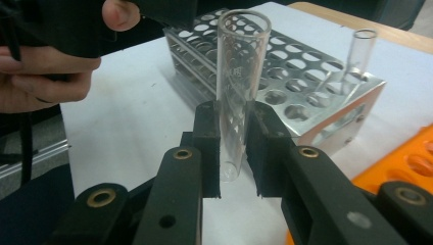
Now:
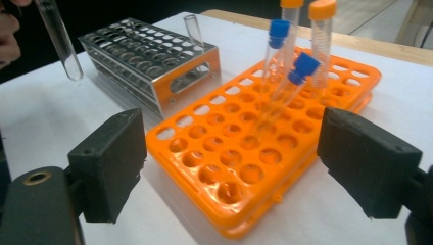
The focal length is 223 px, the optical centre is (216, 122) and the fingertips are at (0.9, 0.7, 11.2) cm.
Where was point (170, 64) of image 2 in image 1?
[316, 104]
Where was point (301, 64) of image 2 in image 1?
out of view
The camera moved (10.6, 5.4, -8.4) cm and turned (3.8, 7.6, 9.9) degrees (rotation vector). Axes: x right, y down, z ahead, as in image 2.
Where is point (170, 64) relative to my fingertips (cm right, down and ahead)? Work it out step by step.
Same point in image 1: (316, 104)
Lens distortion: small
Corrected for the turn = (316, 104) rotated by (-3.8, -7.6, -9.9) degrees = (279, 106)
Shift in x = 279 − 170 = 109 px
Pixels from centre = 279 − 216 = 63 px
Depth = (focal length × move right − pixels from centre × move ahead) ÷ shift = (223 × 10.6 − 63 × (-8.4)) ÷ 109 = (2363.8 − (-529.2)) ÷ 109 = 2893 ÷ 109 = 26.5 cm
Right of the camera = (x − centre x) × depth ÷ focal length = (170 − 216) × 26.5 ÷ 223 = -5.5 cm
Down from the camera = (y − centre y) × depth ÷ focal length = (64 − 122) × 26.5 ÷ 223 = -6.9 cm
Offset = (right, down, depth) − fingertips = (-5.5, -6.9, 26.5) − (0.9, 0.7, 11.2) = (-6.4, -7.6, 15.3) cm
Is that point where the fingertips would close? no
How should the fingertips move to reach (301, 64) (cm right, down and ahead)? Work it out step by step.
Same point in image 1: out of view, so can't triangulate
Depth by eye ≈ 15.4 cm
Right of the camera = (x − centre x) × depth ÷ focal length = (301 − 216) × 15.4 ÷ 223 = 5.9 cm
Down from the camera = (y − centre y) × depth ÷ focal length = (64 − 122) × 15.4 ÷ 223 = -4.0 cm
Offset = (right, down, depth) − fingertips = (5.9, -4.0, 15.4) − (0.9, 0.7, 11.2) = (5.0, -4.7, 4.2) cm
Is that point where the fingertips would close? no
